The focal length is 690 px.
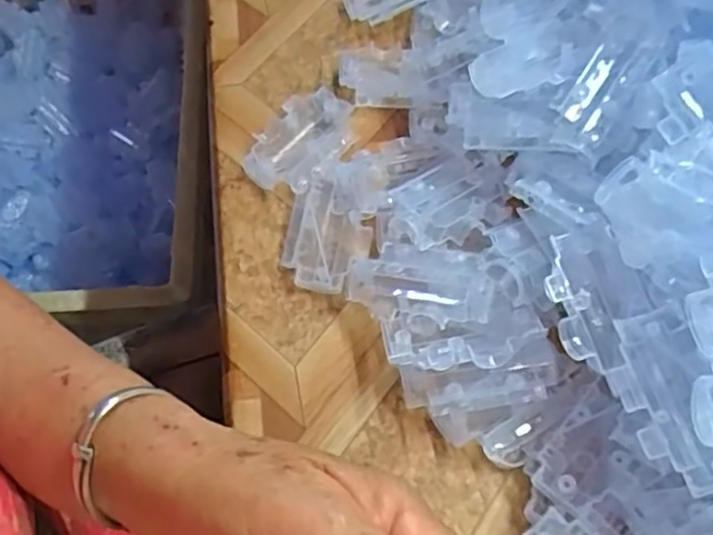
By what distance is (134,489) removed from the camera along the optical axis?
0.248m

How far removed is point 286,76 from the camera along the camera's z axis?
1.390ft

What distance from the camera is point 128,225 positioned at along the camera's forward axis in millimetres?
884

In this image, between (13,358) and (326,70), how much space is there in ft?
0.810

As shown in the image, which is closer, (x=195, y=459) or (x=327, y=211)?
(x=195, y=459)

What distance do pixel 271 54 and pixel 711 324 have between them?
11.31 inches

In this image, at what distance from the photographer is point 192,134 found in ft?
2.351

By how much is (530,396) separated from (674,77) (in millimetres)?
148

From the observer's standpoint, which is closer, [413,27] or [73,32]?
[413,27]

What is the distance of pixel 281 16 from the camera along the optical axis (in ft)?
1.445

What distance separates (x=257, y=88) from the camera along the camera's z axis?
16.43 inches

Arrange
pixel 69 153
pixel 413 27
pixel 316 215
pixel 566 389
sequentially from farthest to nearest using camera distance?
1. pixel 69 153
2. pixel 413 27
3. pixel 316 215
4. pixel 566 389

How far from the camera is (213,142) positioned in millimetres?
399

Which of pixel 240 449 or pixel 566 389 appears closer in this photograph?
pixel 240 449

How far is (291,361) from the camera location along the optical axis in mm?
343

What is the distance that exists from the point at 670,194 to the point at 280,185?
0.632ft

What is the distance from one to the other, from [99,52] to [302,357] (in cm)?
77.2

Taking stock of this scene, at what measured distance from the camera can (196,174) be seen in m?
0.698

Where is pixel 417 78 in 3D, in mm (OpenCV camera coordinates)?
(34, -108, 403)

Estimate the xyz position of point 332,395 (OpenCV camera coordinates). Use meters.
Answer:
(-0.012, 0.062, 0.336)

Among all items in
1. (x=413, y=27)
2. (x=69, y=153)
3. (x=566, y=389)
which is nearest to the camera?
(x=566, y=389)

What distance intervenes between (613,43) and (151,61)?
2.547 ft

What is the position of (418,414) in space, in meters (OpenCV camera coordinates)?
(0.029, 0.070, 0.335)
